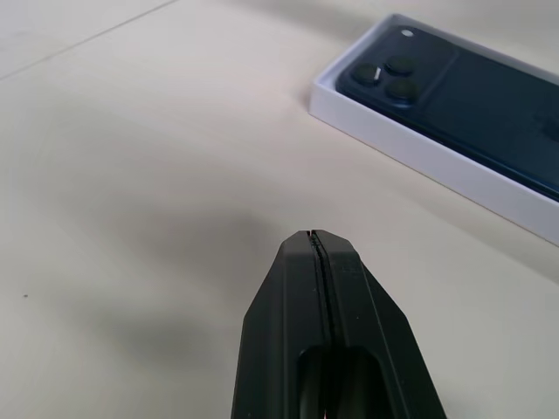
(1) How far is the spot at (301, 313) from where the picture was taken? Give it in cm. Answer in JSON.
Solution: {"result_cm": 6.3}
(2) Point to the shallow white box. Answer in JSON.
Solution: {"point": [419, 161]}
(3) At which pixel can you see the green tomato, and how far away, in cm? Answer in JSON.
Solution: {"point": null, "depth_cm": null}
